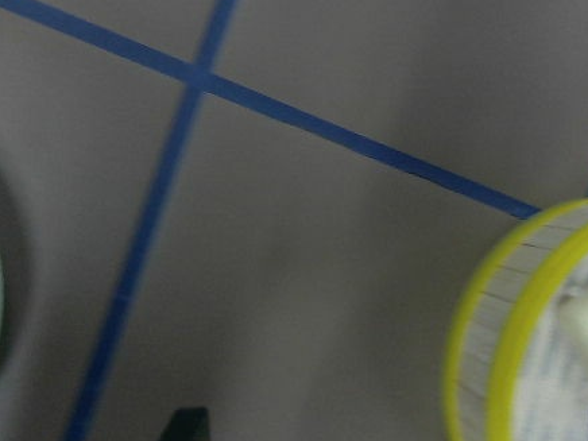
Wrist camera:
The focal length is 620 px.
(1) how far apart the point at <405, 352> and the point at <157, 425>
Measure in inches. A rough figure will do.
Solution: 5 inches.
(2) How much distance separates the camera from the point at <248, 219> in inches? A rough figure will do.
Solution: 13 inches.
(3) How far off is the point at <576, 170> from whoever took this picture in inches? A rough figure will do.
Solution: 15 inches.
(4) Distance of the point at <0, 81> relative to the point at <576, 170> in inches? A rough figure will do.
Solution: 13 inches.
